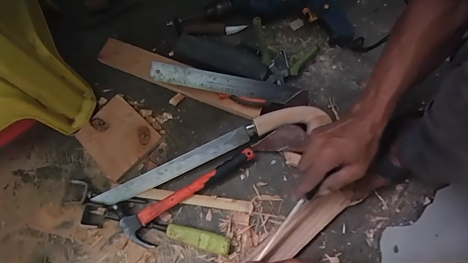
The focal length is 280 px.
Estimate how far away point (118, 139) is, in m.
0.542
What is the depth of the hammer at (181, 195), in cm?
49.9
